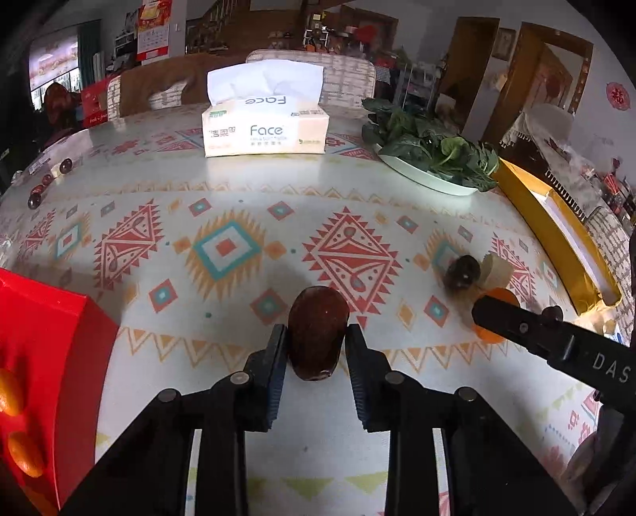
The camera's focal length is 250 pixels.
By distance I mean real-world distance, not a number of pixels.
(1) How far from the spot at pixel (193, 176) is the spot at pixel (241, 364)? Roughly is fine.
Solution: The vector from the spot at pixel (241, 364) to the spot at pixel (193, 176) has a length of 20 centimetres.
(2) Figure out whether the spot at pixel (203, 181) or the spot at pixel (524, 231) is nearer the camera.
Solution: Looking at the spot at pixel (524, 231) and the spot at pixel (203, 181), the camera sits closer to the spot at pixel (203, 181).
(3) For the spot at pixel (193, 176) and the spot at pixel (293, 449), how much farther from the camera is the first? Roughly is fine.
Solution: From the camera, the spot at pixel (193, 176) is more distant than the spot at pixel (293, 449) by 12 centimetres.
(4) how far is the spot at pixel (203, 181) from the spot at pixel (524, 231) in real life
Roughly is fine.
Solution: The actual distance between the spot at pixel (524, 231) and the spot at pixel (203, 181) is close to 41 centimetres.
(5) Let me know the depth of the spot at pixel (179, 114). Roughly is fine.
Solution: The spot at pixel (179, 114) appears at a camera distance of 35 centimetres.
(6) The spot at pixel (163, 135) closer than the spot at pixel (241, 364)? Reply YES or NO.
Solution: NO
